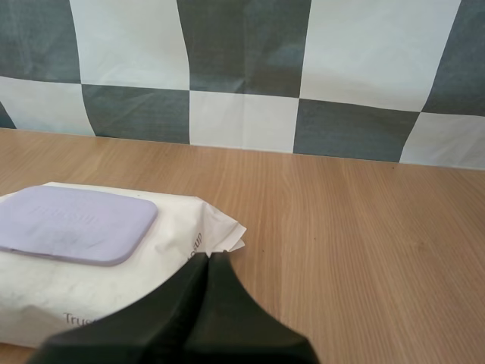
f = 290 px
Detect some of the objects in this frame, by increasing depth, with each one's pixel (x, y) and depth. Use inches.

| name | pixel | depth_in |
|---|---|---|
| white wet wipes pack | [40, 298] | 6.4 |
| checkered cloth | [396, 80] | 14.3 |

